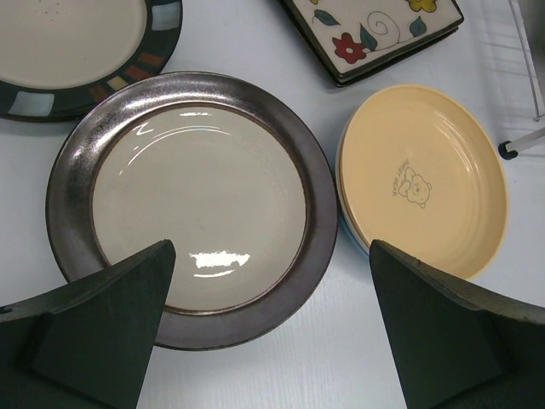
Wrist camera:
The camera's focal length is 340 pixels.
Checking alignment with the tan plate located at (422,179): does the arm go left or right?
right

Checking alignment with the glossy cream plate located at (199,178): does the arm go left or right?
left

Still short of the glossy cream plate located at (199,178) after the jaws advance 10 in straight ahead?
No.

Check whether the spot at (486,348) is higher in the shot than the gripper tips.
No.

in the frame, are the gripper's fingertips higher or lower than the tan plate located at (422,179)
Lower.

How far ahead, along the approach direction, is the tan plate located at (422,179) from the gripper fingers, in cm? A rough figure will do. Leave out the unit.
16

